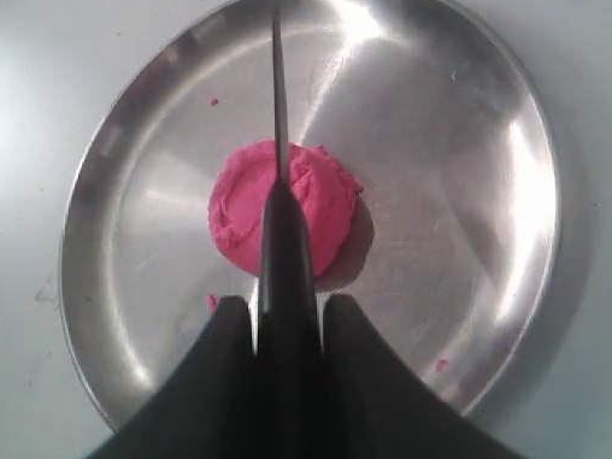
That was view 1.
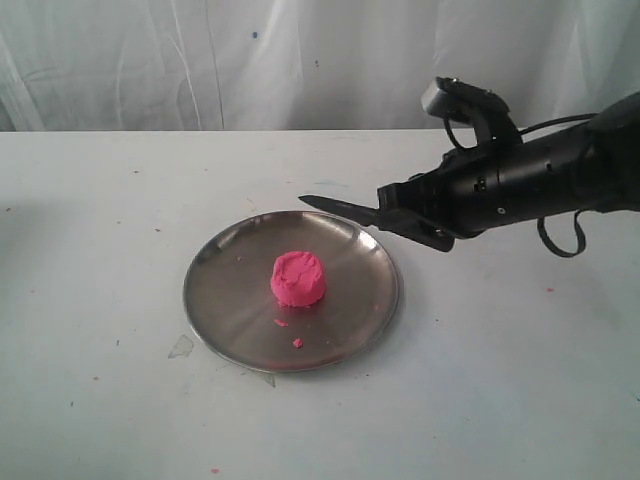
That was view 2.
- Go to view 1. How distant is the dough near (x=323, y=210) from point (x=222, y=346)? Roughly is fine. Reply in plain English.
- approx 17 centimetres
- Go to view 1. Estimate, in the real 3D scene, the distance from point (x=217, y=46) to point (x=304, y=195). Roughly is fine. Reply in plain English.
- 14 centimetres or so.
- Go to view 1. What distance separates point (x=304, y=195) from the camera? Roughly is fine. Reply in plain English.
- Somewhere near 26 centimetres.
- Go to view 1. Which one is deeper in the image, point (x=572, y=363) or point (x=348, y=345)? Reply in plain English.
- Point (x=572, y=363).
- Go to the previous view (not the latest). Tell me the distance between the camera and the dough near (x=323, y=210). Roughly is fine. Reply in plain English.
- I'd estimate 26 centimetres.
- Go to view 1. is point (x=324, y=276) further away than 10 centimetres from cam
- Yes
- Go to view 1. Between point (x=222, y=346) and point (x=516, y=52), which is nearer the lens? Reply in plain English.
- Going with point (x=222, y=346).
